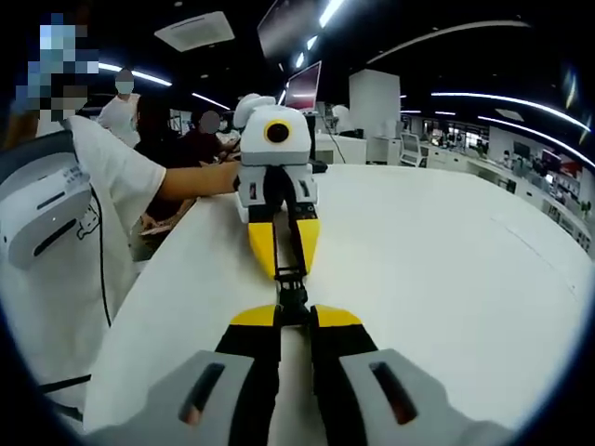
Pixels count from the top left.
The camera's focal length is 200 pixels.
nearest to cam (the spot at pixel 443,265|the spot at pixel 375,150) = spot at pixel 443,265
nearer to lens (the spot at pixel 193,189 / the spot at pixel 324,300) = spot at pixel 324,300
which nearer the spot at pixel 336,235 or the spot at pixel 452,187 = spot at pixel 336,235
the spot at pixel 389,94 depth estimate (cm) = 374.7
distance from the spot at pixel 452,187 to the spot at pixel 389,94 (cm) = 487.7
